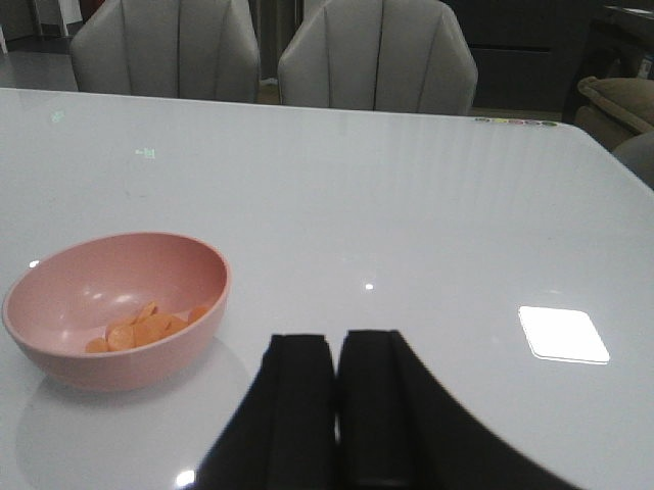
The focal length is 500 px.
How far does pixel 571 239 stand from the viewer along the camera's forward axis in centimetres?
51.7

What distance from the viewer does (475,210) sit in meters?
0.564

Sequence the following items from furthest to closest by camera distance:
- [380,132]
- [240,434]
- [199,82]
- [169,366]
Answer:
[199,82] > [380,132] > [169,366] > [240,434]

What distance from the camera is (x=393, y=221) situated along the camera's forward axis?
53.7cm

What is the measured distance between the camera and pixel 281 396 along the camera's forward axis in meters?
0.092

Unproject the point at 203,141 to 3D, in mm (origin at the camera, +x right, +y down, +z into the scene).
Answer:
(-189, -138, 742)

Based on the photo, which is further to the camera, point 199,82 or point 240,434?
point 199,82

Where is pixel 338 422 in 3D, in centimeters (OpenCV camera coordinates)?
(0.1, 3.5, 9.5)

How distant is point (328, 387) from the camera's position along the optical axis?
0.314ft

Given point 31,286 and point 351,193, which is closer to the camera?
point 31,286

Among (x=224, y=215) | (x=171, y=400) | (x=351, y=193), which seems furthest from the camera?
(x=351, y=193)

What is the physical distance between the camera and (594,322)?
405mm

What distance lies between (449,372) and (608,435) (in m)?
0.101

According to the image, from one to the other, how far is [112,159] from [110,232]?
0.689 feet

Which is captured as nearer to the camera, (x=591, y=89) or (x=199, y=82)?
(x=199, y=82)

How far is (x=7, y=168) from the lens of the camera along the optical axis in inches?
25.39

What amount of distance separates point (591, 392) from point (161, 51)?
1.220 meters

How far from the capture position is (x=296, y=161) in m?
0.679

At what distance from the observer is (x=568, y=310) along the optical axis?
1.366ft

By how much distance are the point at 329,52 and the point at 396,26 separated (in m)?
0.172

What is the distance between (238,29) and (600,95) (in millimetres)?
945

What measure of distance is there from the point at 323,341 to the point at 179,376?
25.5 cm

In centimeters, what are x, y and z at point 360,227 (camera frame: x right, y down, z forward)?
(3.0, -0.8, 52.4)
